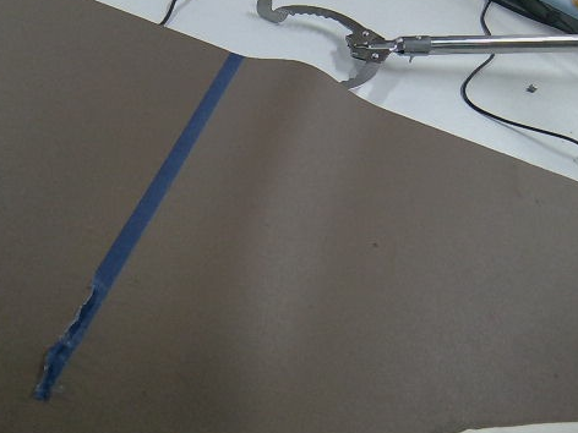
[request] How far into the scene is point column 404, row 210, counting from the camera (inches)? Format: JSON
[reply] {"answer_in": 13.3}
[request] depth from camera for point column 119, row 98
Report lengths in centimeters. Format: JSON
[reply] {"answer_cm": 33.9}
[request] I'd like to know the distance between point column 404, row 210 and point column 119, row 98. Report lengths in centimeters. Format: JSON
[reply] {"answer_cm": 18.2}
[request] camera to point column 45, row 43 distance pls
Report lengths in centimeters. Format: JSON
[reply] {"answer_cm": 35.3}
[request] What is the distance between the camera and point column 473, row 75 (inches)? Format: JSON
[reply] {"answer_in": 25.2}
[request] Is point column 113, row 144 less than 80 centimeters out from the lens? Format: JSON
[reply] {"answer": true}
